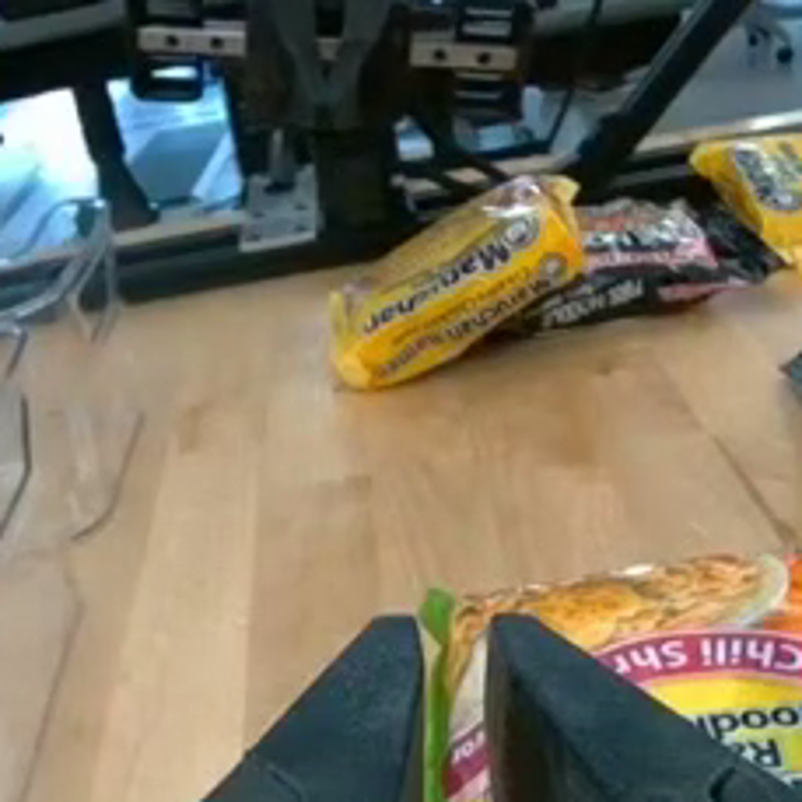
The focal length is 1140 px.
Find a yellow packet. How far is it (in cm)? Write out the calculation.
Position in the image: (495, 253)
Edges: (334, 361), (573, 207)
Span in the image = sqrt((573 - 334)^2 + (361 - 207)^2) = 284 px
Real span: about 13.5 cm
Distance from the camera = focal length * real span / span in the image = 1140 * 13.5 / 284 = 54.2 cm
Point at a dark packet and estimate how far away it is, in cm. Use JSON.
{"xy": [674, 253], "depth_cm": 57.5}
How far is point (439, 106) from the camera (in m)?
0.525
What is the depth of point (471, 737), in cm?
28.1
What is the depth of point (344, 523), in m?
0.435
